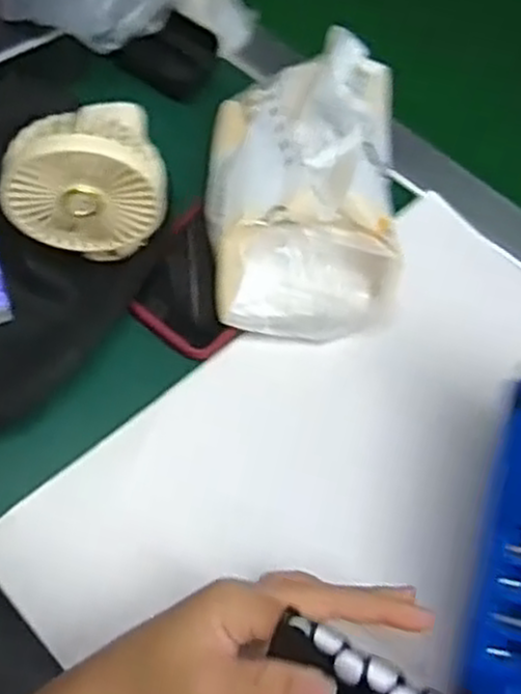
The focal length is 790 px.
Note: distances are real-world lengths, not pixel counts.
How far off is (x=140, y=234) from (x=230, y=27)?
0.216 m

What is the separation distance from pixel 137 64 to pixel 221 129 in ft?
0.272

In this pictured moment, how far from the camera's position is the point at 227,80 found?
579 millimetres

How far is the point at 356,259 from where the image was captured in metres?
0.471

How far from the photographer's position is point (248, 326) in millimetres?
480

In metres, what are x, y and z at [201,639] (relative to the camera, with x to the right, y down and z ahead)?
(-0.026, 0.124, 0.329)

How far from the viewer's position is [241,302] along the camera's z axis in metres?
0.472

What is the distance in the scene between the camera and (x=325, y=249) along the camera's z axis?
0.469 m

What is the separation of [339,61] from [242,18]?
163 millimetres

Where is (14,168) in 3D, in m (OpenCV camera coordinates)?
(-0.132, -0.095, 0.410)

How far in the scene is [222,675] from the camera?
319 mm

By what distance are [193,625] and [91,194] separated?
0.767 feet

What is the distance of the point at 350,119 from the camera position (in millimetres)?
447

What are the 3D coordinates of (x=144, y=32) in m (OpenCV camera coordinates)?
(-0.079, -0.207, 0.523)

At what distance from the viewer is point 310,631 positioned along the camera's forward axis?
318 mm

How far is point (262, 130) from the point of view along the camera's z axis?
1.522 feet
